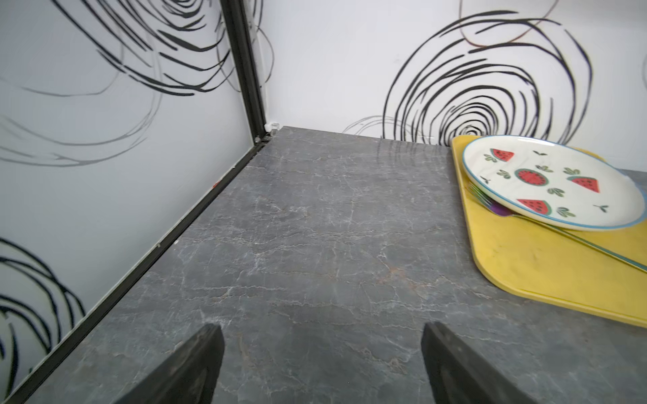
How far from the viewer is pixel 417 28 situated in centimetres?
36.6

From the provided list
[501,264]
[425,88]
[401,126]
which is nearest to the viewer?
[501,264]

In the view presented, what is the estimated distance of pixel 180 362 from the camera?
0.070 meters

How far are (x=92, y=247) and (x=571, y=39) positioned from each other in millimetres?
684

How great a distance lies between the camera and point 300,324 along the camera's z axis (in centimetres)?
20.8

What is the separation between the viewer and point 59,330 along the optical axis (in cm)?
24.6

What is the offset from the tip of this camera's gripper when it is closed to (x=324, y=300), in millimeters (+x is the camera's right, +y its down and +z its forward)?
(3, 39, 127)

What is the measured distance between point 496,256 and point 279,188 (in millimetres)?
288

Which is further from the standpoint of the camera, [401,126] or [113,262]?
[401,126]

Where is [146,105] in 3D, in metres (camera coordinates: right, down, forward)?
(-0.231, -0.122, 0.298)

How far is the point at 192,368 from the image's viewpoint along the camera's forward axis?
7.4cm

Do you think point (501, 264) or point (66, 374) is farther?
point (501, 264)

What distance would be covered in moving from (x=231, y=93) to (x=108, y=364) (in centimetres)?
41.9

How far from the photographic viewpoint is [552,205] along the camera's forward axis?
11.50 inches

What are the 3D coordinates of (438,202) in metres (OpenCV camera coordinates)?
(0.165, -0.002, 0.317)

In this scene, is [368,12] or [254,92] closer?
[368,12]

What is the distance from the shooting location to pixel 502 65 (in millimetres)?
361

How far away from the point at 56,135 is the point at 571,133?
0.704m

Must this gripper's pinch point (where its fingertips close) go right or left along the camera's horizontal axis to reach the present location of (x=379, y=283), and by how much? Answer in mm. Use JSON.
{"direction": "right", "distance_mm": 60}

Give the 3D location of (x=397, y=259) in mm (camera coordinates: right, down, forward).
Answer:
(86, 58, 254)

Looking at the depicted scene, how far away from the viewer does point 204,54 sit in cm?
37.3

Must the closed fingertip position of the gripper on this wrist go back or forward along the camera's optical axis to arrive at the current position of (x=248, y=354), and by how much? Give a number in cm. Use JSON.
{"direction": "forward", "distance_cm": 9.7}

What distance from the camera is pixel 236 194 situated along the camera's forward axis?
1.119ft

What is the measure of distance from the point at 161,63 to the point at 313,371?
395mm

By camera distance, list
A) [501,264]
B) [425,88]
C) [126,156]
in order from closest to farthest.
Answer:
[501,264], [126,156], [425,88]

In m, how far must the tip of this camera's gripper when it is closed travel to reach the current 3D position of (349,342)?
0.121

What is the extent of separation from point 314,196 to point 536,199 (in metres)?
0.299
